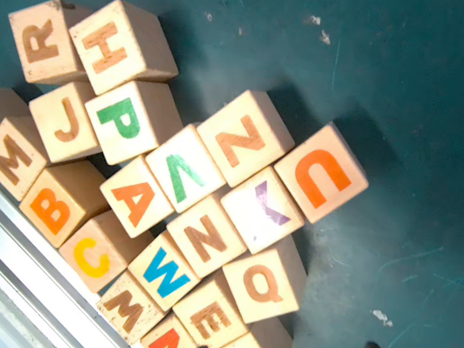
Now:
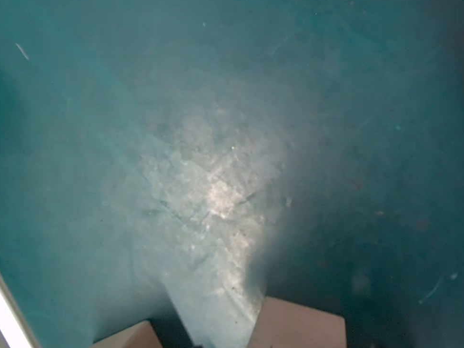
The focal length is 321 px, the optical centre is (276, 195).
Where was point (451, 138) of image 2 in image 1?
out of view
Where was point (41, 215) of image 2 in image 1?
out of view
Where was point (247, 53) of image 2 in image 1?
out of view
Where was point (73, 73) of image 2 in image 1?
out of view
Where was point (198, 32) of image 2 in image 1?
out of view
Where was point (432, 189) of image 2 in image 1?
out of view
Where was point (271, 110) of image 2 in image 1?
out of view
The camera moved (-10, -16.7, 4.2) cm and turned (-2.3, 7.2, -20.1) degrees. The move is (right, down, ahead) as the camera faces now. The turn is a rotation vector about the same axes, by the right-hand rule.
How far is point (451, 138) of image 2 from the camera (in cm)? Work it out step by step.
Same point in image 1: out of view, so can't triangulate
Estimated depth ≈ 10.1 cm
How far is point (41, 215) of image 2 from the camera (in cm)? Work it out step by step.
Same point in image 1: out of view, so can't triangulate
Estimated depth ≈ 12.7 cm
